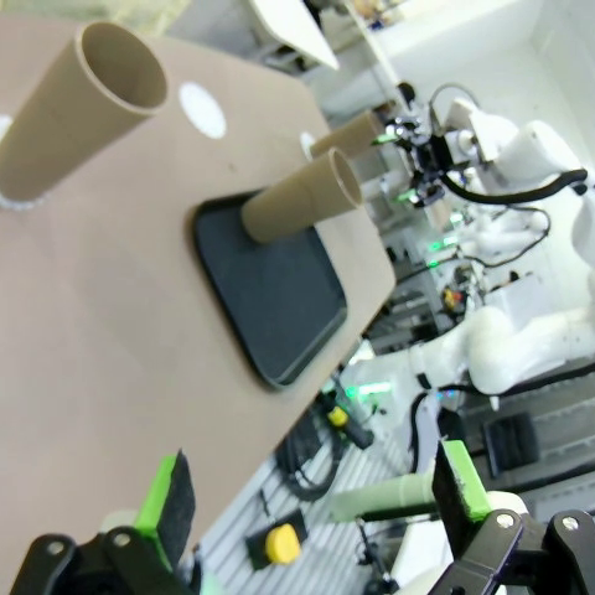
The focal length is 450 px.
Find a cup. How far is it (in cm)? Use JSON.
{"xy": [322, 191], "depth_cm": 55.2}
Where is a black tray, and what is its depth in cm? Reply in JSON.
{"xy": [279, 291], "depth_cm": 65.8}
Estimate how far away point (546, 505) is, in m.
3.082
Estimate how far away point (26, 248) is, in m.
0.341
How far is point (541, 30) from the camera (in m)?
3.493
